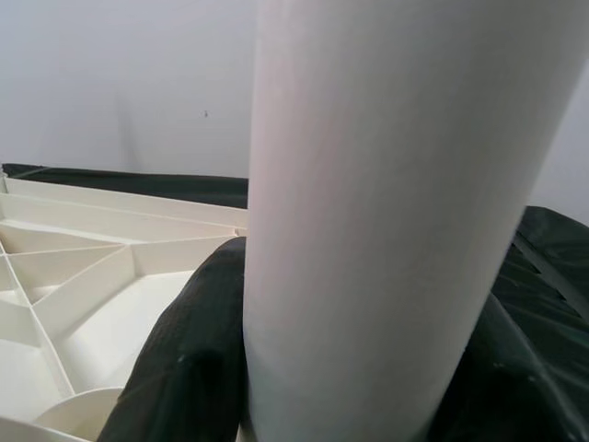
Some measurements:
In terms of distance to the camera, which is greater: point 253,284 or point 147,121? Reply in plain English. Point 147,121 is further away.
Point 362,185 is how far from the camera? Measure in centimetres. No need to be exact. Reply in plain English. Close to 5 cm.
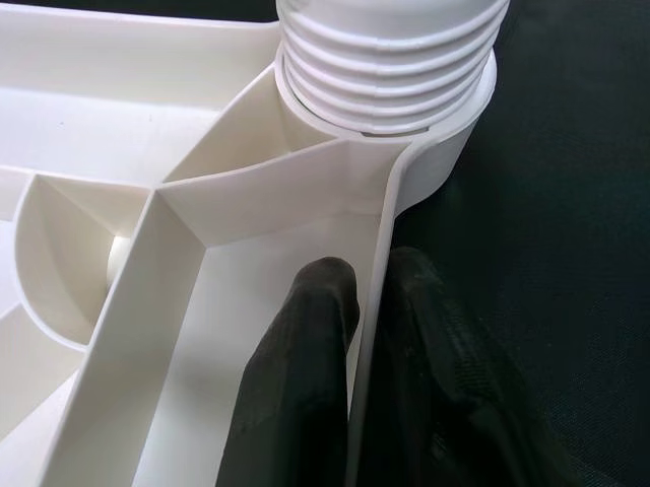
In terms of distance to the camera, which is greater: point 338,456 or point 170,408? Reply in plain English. Point 170,408 is further away.
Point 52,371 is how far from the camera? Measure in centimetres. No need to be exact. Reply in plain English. Close to 12 cm.
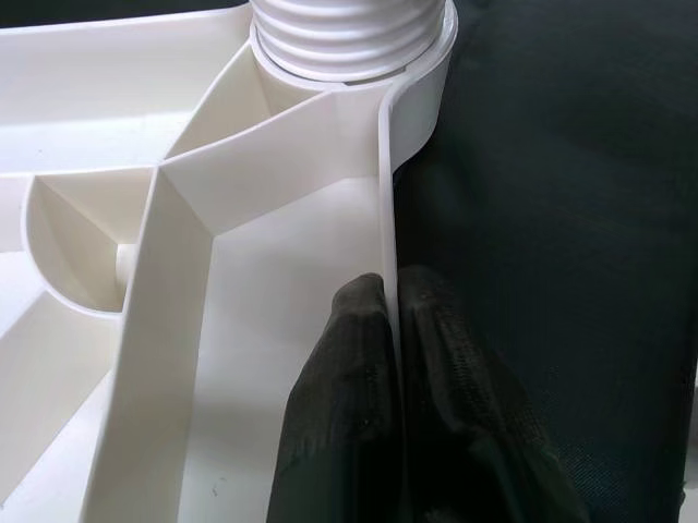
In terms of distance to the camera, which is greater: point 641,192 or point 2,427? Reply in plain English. Point 641,192 is further away.
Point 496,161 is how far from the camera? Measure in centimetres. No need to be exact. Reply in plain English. Close to 14 cm.
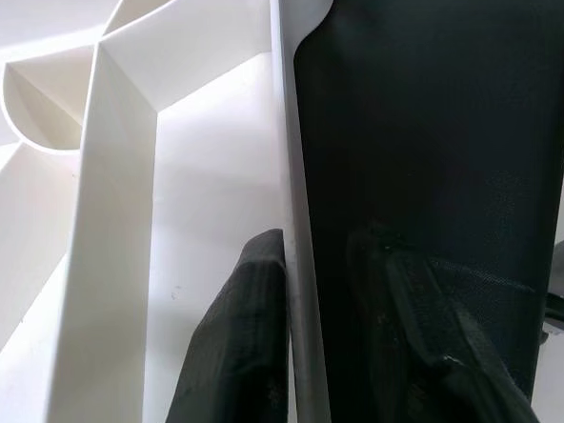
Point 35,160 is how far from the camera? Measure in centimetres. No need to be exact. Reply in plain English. Close to 11 cm.
